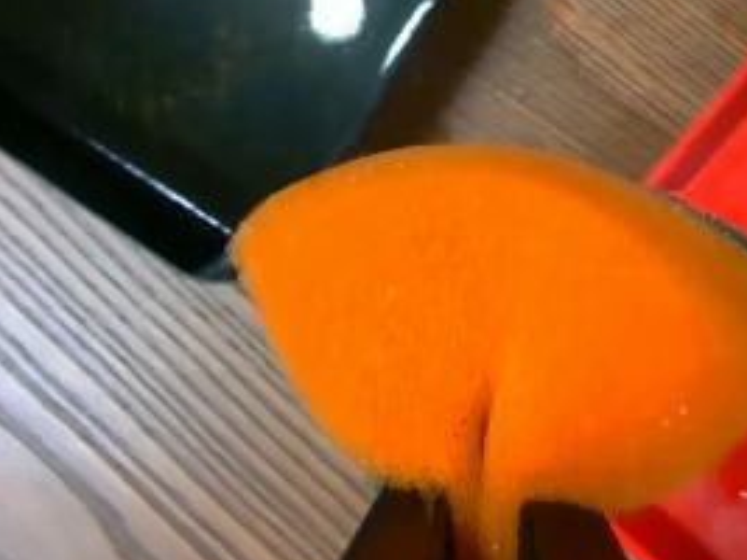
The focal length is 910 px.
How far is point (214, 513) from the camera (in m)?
0.320
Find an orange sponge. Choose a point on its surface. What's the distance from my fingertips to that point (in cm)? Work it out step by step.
Where the fingertips would meet: at (481, 481), depth ≈ 9.5 cm
Orange sponge: at (535, 337), depth ≈ 8.3 cm
Ahead = object depth - fingertip depth = 8.3 - 9.5 = -1.2 cm
Right of the fingertips ≈ 0.5 cm
Down from the fingertips ≈ -1.7 cm
Distance = √(ahead² + right² + down²) = √((-1.2)² + 0.5² + (-1.7)²) = 2.1 cm
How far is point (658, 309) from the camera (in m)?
0.085
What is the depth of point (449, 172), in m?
0.092
